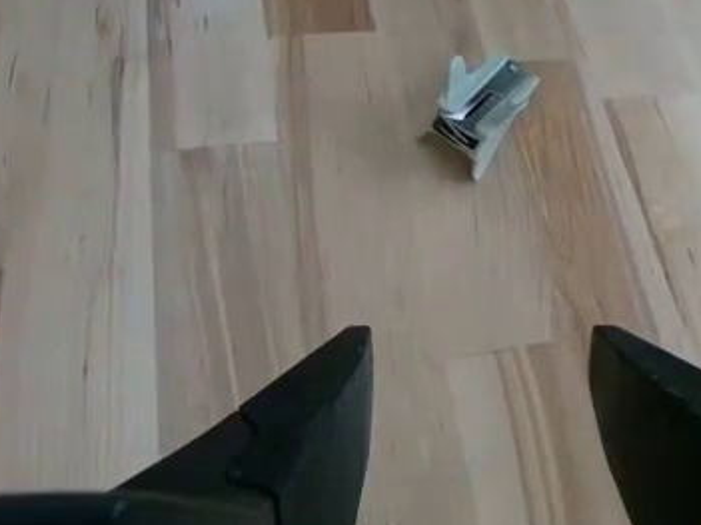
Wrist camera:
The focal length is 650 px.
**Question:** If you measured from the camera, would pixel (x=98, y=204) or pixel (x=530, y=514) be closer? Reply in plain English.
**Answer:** pixel (x=530, y=514)

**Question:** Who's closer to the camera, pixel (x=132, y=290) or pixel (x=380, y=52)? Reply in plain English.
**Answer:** That would be pixel (x=132, y=290).

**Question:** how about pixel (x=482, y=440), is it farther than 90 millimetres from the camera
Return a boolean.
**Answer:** true

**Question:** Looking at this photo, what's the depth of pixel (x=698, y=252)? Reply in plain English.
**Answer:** Maybe 230 millimetres.

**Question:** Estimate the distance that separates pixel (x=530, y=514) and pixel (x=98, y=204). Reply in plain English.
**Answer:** 170 millimetres or so.

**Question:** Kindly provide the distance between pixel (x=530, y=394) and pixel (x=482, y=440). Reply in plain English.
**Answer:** roughly 22 millimetres

